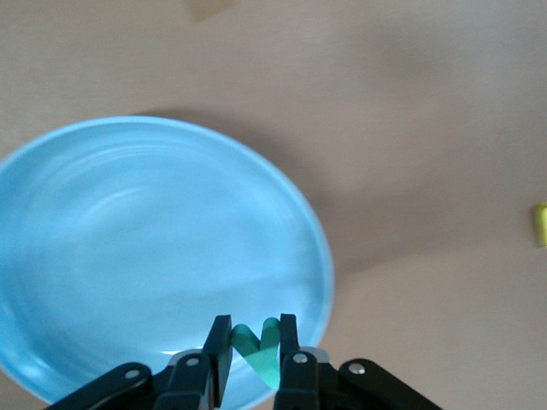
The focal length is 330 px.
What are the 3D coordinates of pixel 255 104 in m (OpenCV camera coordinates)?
(-0.011, -0.056, 0.179)

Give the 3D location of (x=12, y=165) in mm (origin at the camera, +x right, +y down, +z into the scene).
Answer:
(-125, -21, 155)

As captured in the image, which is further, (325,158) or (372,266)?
(372,266)

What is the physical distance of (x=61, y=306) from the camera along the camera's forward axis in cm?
20.2

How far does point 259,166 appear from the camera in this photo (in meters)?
0.167

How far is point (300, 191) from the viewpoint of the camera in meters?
0.196

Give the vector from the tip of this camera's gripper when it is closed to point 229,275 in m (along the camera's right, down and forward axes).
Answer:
(-0.019, -0.021, 0.041)

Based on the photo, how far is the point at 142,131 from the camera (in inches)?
6.37

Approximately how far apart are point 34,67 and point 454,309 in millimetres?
294

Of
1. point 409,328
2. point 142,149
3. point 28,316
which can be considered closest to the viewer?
point 142,149

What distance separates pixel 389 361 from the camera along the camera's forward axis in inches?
9.61

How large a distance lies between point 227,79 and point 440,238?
164mm

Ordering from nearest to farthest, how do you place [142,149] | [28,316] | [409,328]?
[142,149]
[28,316]
[409,328]

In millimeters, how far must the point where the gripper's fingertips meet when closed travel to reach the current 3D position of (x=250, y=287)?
47

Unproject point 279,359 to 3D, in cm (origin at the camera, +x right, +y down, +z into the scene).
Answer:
(0.2, 6.3, 13.7)

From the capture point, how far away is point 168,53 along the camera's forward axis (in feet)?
0.549

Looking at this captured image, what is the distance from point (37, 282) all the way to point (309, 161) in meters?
0.175

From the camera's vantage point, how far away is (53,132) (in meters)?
0.149

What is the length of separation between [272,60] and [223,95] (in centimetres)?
3.1

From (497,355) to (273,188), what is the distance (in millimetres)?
223

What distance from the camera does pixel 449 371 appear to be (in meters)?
0.252

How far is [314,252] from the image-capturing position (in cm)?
18.7

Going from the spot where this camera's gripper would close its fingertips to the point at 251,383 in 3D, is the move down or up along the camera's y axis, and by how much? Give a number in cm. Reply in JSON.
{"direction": "down", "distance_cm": 5.4}

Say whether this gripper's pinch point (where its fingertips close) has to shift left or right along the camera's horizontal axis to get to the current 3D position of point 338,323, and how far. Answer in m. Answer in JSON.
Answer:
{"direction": "right", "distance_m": 0.053}

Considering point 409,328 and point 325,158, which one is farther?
point 409,328

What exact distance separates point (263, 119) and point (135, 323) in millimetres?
152
